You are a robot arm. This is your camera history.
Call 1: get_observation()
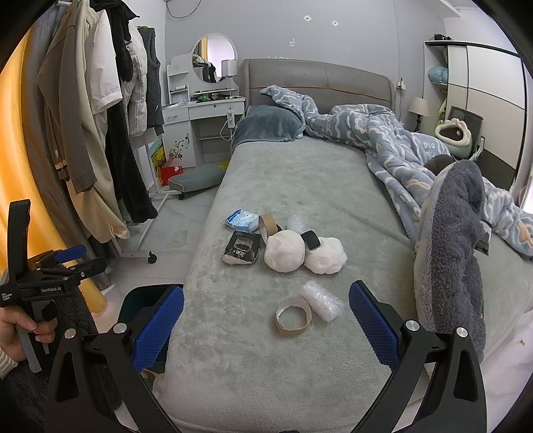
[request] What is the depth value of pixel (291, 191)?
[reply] 55.6 cm
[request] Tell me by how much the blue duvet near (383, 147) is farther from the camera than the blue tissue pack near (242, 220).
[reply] 20.6 cm
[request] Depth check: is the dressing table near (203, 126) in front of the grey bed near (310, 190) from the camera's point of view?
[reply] Nope
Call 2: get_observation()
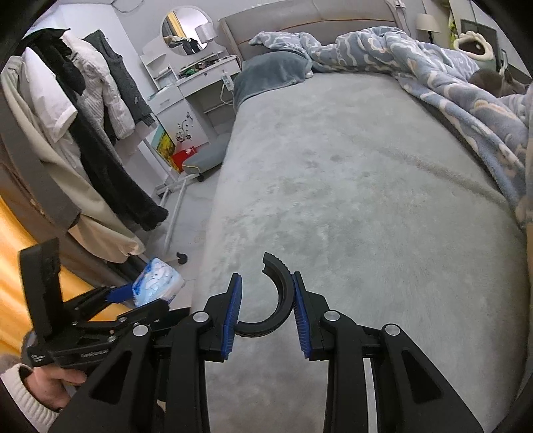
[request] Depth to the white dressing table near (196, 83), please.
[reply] 118.8 cm
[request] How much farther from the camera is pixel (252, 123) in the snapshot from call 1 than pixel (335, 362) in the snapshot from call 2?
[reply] 103.7 cm
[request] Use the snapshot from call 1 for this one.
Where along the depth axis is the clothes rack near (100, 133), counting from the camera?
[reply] 48.9 cm
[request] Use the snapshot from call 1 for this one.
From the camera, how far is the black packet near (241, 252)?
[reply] 33.0 cm
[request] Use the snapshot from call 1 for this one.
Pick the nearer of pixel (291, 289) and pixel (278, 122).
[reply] Pixel (291, 289)
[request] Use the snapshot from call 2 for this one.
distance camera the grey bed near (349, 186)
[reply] 24.3 cm
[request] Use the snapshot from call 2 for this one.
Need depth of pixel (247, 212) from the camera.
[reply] 28.2 cm
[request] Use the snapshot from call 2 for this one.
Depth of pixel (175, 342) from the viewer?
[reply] 5.9 cm
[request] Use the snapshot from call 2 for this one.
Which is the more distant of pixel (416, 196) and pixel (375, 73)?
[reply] Pixel (375, 73)
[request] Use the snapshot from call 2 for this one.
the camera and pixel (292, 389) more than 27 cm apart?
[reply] Nope
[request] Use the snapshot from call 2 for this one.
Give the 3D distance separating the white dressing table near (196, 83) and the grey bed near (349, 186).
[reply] 150.3 cm
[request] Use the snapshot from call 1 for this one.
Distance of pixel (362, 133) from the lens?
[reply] 84.8 cm
